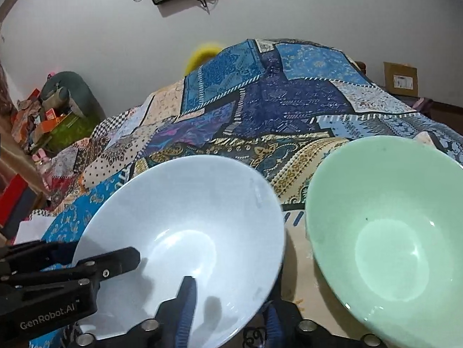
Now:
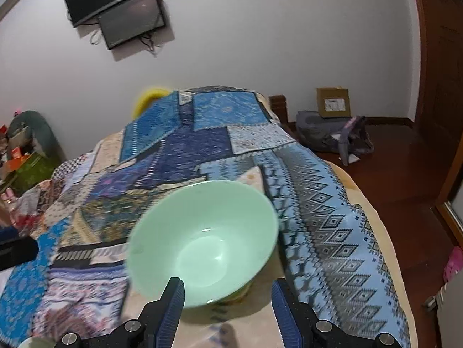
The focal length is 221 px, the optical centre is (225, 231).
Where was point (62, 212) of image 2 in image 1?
[106, 170]
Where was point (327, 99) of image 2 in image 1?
[396, 75]
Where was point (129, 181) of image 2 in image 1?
[211, 129]
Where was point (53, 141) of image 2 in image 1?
[92, 101]
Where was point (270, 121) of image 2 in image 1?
[372, 84]
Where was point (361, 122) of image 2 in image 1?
[427, 104]
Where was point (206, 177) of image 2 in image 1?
[329, 133]
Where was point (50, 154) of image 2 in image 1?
[89, 114]
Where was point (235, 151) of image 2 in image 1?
[355, 109]
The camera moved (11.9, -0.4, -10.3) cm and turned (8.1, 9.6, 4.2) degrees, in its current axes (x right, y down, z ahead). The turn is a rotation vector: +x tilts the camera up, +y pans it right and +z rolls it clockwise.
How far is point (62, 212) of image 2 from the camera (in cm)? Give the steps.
Match in image 1: (106, 170)
Lens distortion: too large to triangulate
Depth by eye ≈ 53.4 cm
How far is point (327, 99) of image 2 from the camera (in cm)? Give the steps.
Match in image 1: (396, 75)
Lens distortion: too large to triangulate
Depth by eye ≈ 102.3 cm
